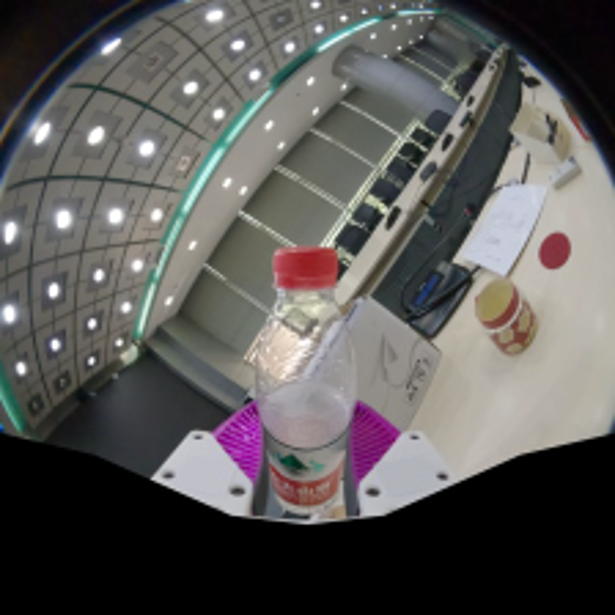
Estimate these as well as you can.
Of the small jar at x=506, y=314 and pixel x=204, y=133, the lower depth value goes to the small jar at x=506, y=314.
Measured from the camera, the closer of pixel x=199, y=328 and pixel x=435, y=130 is pixel x=435, y=130.
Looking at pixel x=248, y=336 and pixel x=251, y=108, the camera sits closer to pixel x=251, y=108.
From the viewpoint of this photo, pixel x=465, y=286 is 0.47 m away.
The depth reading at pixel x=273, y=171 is 4.78 m.
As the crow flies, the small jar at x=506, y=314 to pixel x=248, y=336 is 5.23 m.
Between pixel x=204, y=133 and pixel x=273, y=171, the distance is 2.97 m.
